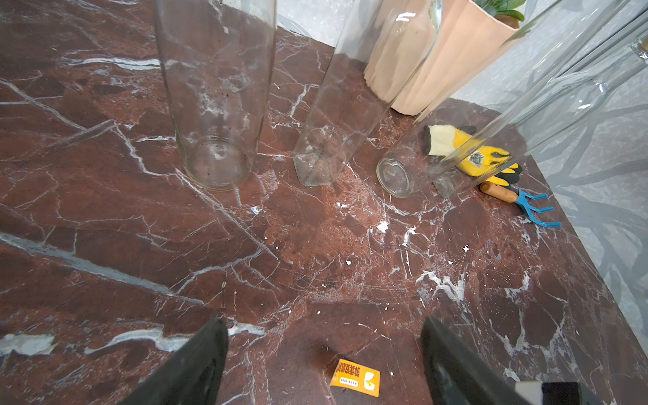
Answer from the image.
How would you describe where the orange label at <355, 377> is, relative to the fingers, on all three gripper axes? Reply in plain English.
3.2cm to the right, 15.6cm down and 6.3cm forward to get there.
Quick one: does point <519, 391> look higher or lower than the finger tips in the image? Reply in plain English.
In the image, point <519, 391> appears lower than the finger tips.
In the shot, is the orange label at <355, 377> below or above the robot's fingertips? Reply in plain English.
The orange label at <355, 377> appears below the robot's fingertips in the shot.
